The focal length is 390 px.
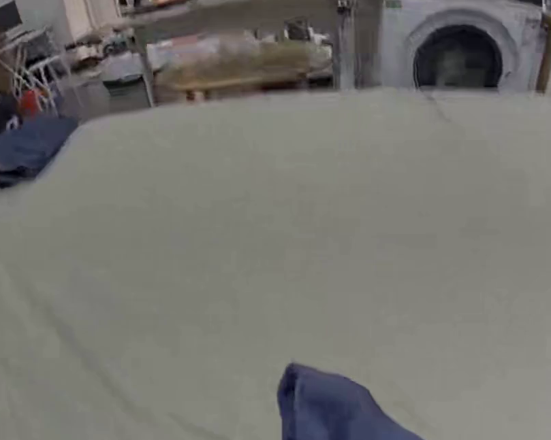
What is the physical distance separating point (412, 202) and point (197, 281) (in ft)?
0.891

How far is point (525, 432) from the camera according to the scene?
0.722 ft

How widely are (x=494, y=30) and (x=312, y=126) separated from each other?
3.285ft

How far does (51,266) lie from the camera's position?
42.9cm

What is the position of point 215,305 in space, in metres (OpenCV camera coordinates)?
(-0.057, 0.078, 0.355)

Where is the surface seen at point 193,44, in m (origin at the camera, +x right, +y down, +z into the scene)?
(-0.401, -0.849, 1.756)

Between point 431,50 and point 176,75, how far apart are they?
101.5 cm

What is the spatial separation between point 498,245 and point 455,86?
116.3 cm

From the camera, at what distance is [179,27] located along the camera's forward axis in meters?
1.285

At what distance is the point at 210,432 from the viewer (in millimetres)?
254

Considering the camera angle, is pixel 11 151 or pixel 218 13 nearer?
pixel 11 151

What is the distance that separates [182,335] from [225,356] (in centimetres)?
4.8

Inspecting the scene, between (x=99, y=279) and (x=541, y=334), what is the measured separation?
1.492 feet

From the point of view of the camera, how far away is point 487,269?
1.180ft

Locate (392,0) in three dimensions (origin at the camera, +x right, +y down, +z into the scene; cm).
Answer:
(34.7, -74.3, 113.5)

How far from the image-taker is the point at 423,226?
42.3 centimetres

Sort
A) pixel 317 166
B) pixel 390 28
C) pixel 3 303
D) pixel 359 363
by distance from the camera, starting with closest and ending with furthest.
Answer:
pixel 359 363 → pixel 3 303 → pixel 317 166 → pixel 390 28

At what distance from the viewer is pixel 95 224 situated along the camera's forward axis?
48.7 centimetres

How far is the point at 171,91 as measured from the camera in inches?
59.14

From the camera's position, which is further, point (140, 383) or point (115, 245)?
point (115, 245)

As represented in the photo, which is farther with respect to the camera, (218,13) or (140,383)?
(218,13)

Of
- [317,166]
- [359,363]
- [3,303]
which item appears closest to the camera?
[359,363]

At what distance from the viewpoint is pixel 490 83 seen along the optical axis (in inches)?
51.27
